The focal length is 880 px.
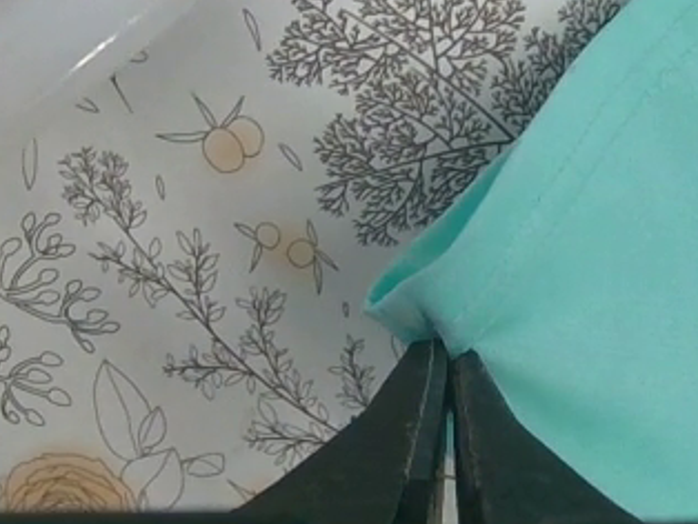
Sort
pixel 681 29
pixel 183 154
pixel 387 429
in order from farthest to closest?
pixel 183 154, pixel 681 29, pixel 387 429

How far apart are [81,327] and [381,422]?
0.443ft

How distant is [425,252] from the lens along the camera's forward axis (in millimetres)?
192

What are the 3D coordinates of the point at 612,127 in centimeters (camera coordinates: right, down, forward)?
(6.0, -3.1, 19.3)

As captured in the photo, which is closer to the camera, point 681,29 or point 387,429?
point 387,429

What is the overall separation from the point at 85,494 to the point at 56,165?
8.2 cm

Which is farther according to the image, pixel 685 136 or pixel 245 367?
pixel 245 367

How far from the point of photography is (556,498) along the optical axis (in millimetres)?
81

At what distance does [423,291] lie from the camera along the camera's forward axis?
0.18 m

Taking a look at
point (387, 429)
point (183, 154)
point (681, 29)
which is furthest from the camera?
point (183, 154)

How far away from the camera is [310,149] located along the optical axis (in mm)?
208

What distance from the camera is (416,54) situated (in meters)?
0.20

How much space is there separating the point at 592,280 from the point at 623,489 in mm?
51

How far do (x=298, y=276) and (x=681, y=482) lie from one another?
0.10 m

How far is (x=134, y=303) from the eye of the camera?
0.22 metres

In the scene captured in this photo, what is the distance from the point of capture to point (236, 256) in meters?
0.21

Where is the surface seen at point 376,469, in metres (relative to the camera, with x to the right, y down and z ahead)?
(0.003, 0.022, 0.091)

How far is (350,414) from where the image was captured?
215 millimetres

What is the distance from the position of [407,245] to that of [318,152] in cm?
3.0

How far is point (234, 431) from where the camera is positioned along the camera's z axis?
0.721ft

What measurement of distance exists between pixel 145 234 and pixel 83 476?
64mm

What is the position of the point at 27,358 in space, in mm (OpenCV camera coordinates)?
(-79, 24, 225)

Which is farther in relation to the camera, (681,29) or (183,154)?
(183,154)
